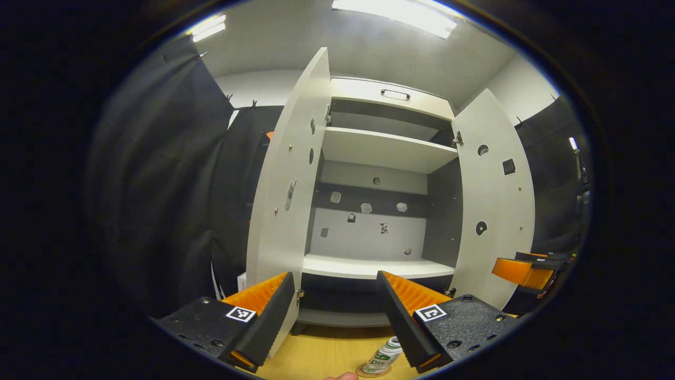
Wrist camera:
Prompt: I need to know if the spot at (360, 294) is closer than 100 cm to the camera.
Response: yes

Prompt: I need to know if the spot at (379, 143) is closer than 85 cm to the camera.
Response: yes

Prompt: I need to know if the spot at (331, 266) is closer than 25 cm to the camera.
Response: no

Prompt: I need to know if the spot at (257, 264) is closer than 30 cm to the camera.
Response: yes

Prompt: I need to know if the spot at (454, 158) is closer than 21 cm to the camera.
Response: no

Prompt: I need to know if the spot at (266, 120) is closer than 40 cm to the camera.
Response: no

